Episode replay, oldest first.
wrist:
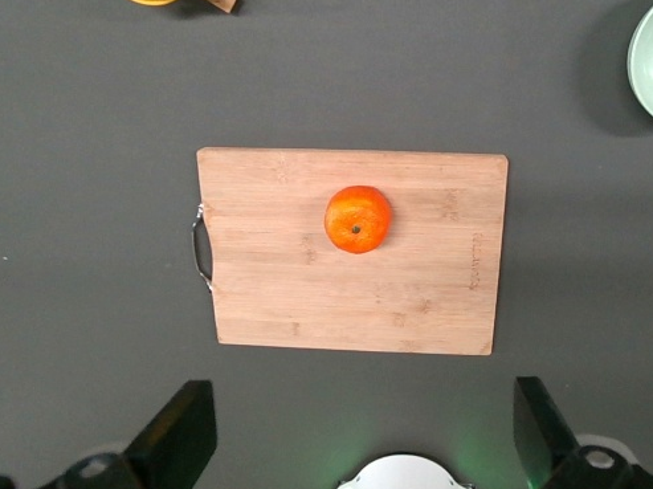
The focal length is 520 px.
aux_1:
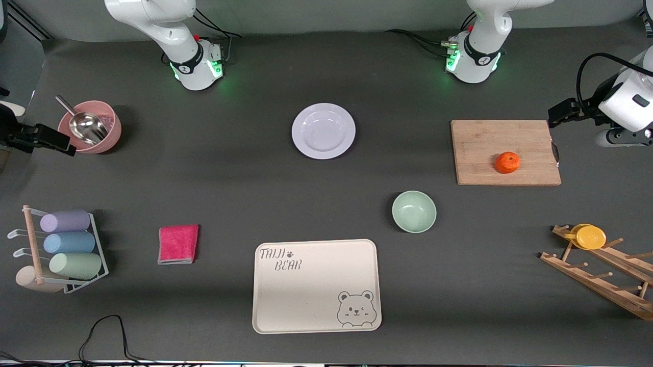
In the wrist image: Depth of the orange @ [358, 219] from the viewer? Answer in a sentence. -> It's roughly 0.503 m from the lens.
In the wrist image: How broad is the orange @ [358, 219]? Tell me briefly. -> Roughly 0.066 m.
